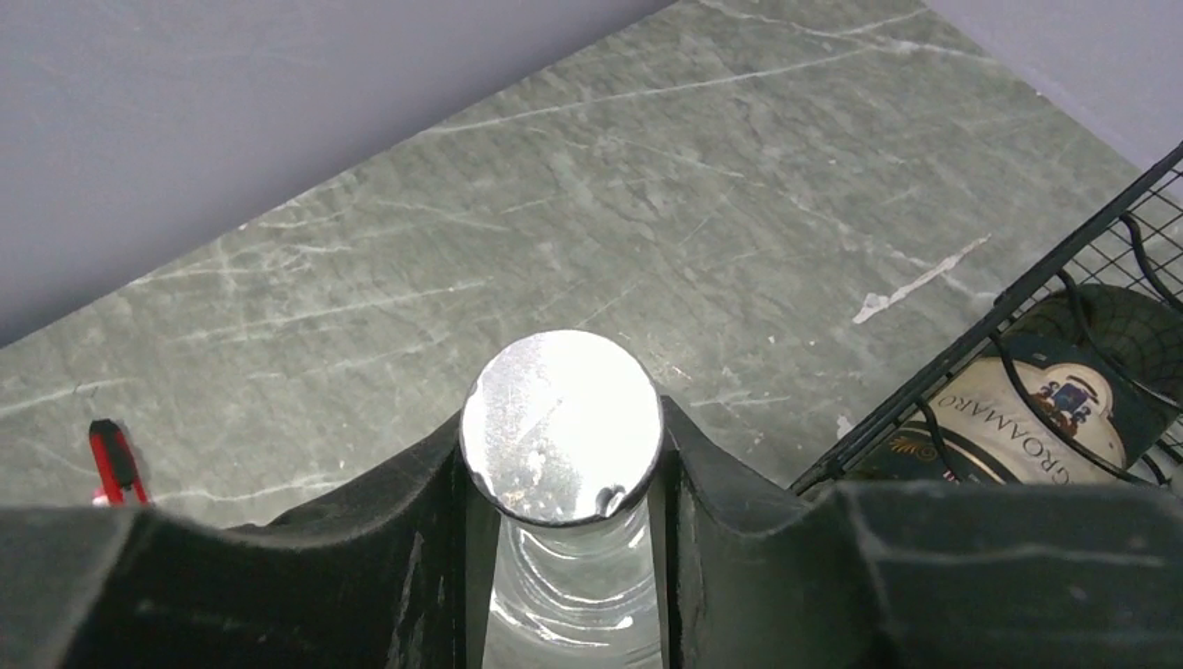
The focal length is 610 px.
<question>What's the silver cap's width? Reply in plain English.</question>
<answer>About 3.3 cm.</answer>
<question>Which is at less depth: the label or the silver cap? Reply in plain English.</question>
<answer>The silver cap is nearer.</answer>
